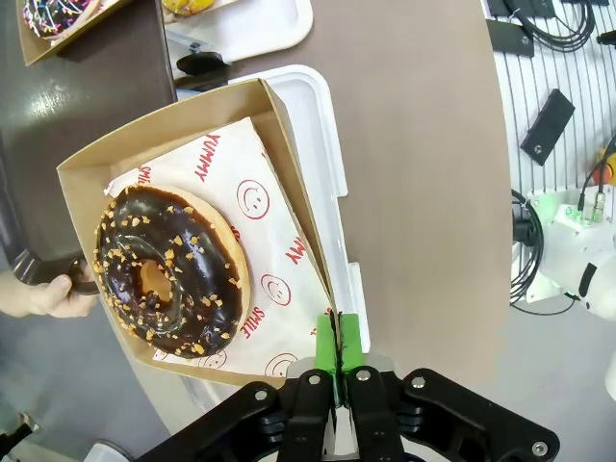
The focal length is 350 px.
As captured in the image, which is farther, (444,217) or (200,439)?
(444,217)

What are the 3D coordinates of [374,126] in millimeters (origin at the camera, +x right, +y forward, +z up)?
(91, 445, 146)

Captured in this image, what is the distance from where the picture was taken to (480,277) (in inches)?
19.76

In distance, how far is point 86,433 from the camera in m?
2.22

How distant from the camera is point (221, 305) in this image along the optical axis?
0.15 m

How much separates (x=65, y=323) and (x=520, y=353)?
2580 mm

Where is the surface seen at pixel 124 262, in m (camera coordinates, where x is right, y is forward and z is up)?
(-0.094, 0.164, -0.014)

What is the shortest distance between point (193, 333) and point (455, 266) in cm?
44.0

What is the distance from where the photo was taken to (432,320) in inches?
20.93

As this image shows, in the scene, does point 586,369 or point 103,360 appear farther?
point 103,360

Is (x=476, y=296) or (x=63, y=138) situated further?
(x=476, y=296)

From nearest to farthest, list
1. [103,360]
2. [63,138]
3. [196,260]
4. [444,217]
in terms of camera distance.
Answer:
[196,260] < [63,138] < [444,217] < [103,360]

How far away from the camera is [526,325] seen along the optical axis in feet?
4.30

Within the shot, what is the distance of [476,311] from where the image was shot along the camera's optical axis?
1.709 feet

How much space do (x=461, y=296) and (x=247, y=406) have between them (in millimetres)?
499

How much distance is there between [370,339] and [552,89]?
591 mm

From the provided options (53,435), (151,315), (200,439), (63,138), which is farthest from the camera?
(53,435)

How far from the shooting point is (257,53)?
1.317 ft

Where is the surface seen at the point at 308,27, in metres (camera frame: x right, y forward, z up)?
(0.002, 0.385, 0.262)

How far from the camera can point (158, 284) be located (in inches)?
6.77

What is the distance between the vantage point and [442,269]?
1.647ft

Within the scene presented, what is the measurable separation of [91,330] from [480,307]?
2.08 metres

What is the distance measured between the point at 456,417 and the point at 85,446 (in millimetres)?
3578
